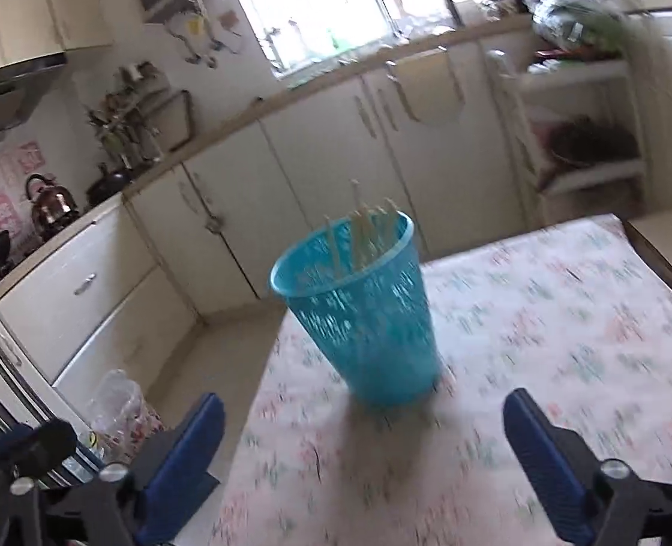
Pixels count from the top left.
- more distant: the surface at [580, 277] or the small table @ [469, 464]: surface at [580, 277]
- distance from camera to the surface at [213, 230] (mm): 1430
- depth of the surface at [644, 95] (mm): 605
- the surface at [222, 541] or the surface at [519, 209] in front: surface at [222, 541]
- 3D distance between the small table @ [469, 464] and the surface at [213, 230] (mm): 1357
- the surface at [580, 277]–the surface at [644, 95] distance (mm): 706
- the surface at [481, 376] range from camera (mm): 332
